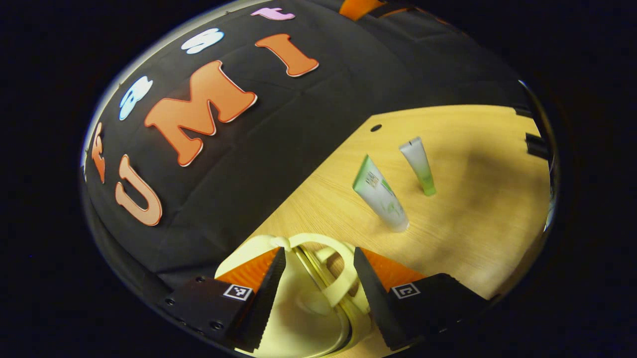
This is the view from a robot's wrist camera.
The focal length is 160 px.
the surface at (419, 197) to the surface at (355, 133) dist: 0.544 m
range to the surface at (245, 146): 0.538 m
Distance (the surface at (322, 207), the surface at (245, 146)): 0.378 m
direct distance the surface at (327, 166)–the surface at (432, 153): 0.415 m
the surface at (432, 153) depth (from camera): 0.322 m
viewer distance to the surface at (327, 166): 0.652 m
